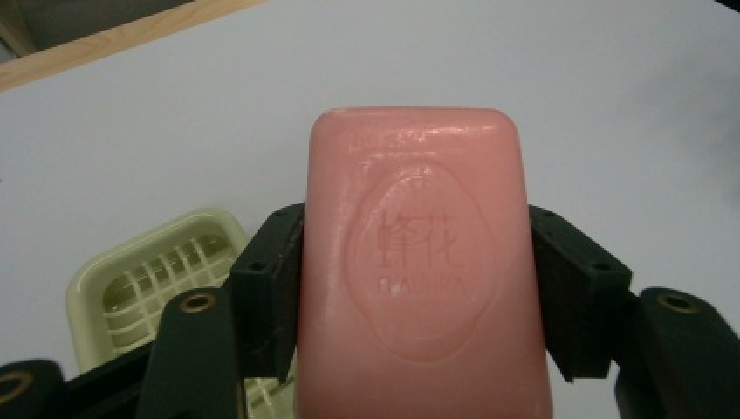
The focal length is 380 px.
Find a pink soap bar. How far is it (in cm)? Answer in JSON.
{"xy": [423, 344], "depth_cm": 6.9}
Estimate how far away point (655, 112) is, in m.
0.289
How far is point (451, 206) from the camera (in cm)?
7.7
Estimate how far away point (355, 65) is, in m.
0.311
